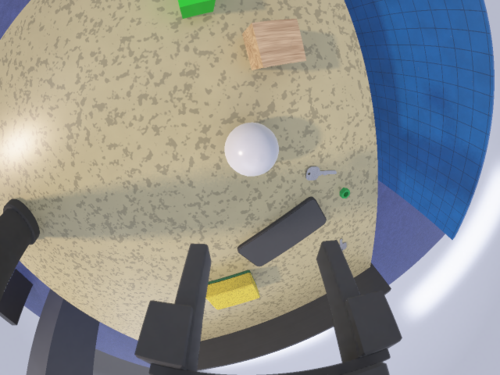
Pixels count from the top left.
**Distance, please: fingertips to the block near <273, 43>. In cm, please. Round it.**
It's 17 cm.

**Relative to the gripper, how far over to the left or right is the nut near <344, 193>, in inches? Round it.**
It's 6 in to the right.

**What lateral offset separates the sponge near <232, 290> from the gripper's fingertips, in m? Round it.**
From here, 0.04 m to the left.

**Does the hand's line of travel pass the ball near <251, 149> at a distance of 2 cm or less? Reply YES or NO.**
NO

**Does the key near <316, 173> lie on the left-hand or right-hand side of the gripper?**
Pretty sure it's right.

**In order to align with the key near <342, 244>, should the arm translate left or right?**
right

